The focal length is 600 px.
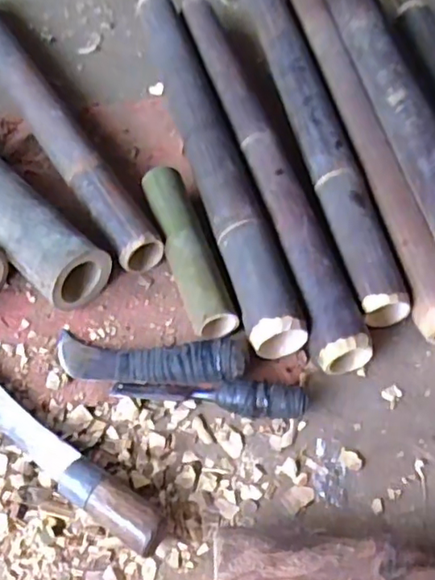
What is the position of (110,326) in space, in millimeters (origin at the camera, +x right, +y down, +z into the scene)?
(-120, 41, 662)

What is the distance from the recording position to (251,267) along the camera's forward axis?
626 millimetres

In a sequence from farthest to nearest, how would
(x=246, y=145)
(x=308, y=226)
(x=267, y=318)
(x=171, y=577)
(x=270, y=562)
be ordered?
(x=246, y=145) → (x=308, y=226) → (x=267, y=318) → (x=171, y=577) → (x=270, y=562)

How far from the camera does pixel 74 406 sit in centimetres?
60.8

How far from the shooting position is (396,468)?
58.3cm

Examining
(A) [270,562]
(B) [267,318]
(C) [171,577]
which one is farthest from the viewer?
(B) [267,318]

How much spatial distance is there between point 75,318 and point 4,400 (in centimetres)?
12.2

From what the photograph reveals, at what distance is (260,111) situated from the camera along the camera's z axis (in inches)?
30.50

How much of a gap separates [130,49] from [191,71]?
0.527ft

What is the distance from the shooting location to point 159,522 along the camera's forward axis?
0.51 metres

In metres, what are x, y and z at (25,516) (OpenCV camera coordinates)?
(-0.180, 0.212, 0.542)

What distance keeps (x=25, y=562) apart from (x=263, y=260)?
373mm

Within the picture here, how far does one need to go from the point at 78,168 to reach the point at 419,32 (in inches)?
19.19

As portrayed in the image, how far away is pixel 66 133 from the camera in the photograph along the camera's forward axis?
75.1 centimetres

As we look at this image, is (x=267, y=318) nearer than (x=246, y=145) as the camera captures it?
Yes

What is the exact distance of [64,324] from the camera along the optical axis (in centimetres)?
66.3

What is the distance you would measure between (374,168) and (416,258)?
0.449ft

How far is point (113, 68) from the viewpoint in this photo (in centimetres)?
90.9

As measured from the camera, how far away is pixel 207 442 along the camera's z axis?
0.59 meters

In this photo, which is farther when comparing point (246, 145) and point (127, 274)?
point (246, 145)

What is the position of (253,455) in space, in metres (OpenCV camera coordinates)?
(0.035, 0.165, 0.587)

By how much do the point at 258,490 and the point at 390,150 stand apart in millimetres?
429

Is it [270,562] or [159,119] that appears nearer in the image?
[270,562]
